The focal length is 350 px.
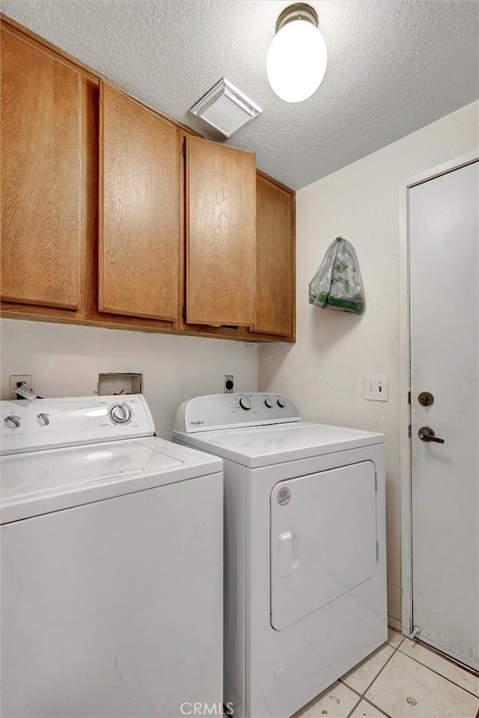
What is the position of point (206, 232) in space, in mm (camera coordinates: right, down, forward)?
(-156, -604, 1680)

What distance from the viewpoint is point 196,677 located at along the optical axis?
1.05 meters

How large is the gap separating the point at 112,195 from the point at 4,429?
0.96 meters

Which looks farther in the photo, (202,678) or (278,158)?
(278,158)

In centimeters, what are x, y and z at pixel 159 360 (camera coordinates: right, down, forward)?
(-44, 1, 193)

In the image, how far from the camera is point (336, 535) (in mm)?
1386

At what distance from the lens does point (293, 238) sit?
7.43ft

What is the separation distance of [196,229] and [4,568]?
142cm

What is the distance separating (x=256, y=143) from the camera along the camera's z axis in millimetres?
1804

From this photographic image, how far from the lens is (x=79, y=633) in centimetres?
84

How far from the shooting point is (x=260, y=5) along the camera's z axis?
3.70 ft

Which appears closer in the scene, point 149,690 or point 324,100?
point 149,690

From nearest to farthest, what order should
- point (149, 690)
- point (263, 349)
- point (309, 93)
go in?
point (149, 690) < point (309, 93) < point (263, 349)

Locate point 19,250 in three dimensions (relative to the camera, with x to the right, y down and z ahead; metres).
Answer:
(-0.74, -0.37, 1.18)

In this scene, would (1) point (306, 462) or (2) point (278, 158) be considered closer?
(1) point (306, 462)

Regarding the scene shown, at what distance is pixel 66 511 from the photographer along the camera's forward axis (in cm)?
84

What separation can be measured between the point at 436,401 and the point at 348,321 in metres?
0.61

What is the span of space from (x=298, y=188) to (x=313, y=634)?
2329 millimetres

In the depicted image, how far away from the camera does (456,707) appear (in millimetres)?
1286

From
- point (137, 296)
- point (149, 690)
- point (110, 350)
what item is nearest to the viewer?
point (149, 690)

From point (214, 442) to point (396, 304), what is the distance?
114 centimetres

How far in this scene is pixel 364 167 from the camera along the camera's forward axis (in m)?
1.91

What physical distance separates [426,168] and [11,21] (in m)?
1.73
